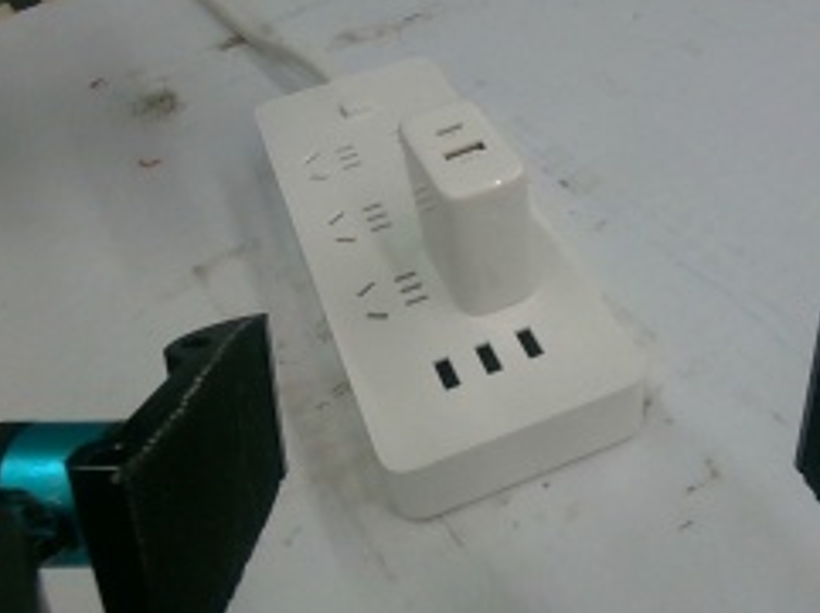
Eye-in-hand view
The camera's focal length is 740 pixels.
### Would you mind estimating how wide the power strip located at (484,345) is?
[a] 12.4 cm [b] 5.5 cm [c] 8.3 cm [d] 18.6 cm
c

